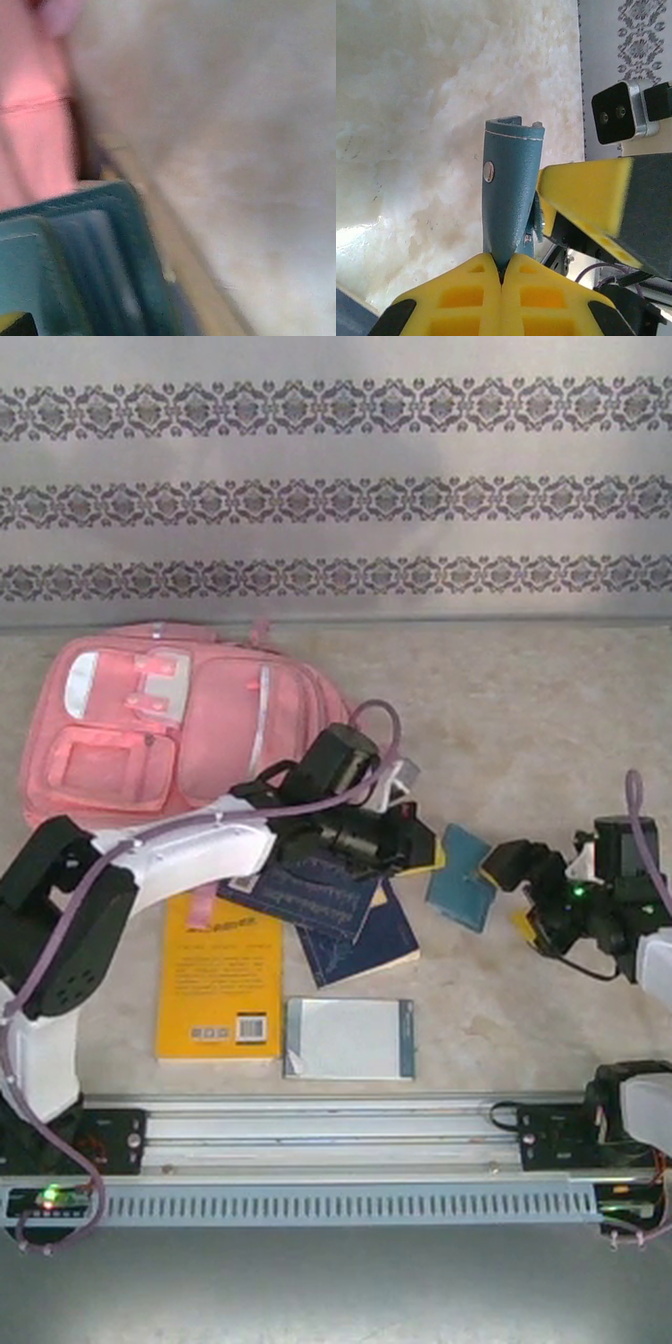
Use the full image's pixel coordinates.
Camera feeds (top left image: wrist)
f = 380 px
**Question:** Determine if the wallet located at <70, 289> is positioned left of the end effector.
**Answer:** yes

